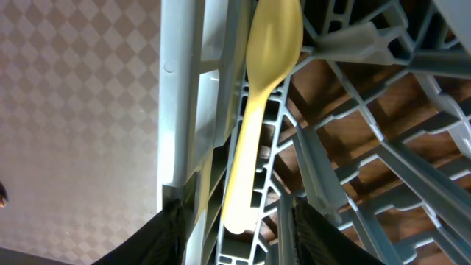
TCP approach offset of the yellow spoon = 62 millimeters
sideways move to the yellow spoon = right: 22 millimeters
fingers-to-yellow spoon vertical offset, gripper frame = up: 64 millimeters
